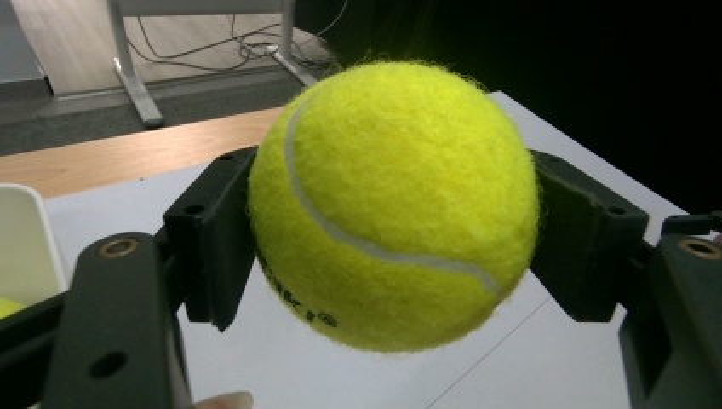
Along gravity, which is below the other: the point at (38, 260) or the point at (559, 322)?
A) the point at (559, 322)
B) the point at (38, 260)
A
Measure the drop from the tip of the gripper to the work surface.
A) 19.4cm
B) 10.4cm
A
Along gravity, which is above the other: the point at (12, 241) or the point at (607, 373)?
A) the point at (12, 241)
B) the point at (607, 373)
A
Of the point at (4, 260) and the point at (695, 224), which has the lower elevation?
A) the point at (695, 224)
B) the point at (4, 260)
B
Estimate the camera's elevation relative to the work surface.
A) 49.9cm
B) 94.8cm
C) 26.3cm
C
